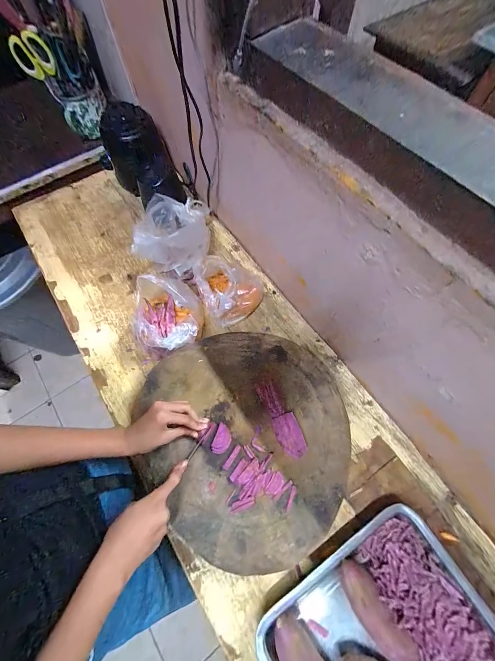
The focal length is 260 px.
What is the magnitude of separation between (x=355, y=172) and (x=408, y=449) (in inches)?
18.39

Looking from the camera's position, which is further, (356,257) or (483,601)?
(483,601)

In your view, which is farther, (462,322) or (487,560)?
(487,560)

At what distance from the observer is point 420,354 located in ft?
1.141

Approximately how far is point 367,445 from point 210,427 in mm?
294

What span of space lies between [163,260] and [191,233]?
0.271 ft

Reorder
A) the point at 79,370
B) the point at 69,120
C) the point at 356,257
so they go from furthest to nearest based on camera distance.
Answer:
the point at 79,370 → the point at 69,120 → the point at 356,257

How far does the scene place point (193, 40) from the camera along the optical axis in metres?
0.409

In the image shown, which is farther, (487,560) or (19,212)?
(19,212)

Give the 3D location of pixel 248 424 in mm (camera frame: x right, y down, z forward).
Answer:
(2, 161, 451)

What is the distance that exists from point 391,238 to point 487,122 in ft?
0.410

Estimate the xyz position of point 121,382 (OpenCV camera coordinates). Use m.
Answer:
(-0.256, 0.106, 0.532)

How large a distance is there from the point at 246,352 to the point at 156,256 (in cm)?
27.9

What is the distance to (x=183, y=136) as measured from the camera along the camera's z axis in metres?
0.975

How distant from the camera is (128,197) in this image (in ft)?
2.339

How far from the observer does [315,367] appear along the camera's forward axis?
0.489m

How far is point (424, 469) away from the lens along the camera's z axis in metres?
0.467

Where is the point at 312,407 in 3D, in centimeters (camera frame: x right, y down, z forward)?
(11.4, 13.5, 45.9)

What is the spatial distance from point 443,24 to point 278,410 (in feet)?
5.062

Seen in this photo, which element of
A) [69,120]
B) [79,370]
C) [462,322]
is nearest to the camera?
[462,322]

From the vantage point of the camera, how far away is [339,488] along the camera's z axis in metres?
0.412

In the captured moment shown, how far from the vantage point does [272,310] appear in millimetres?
600

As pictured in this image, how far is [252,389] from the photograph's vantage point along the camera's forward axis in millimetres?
472
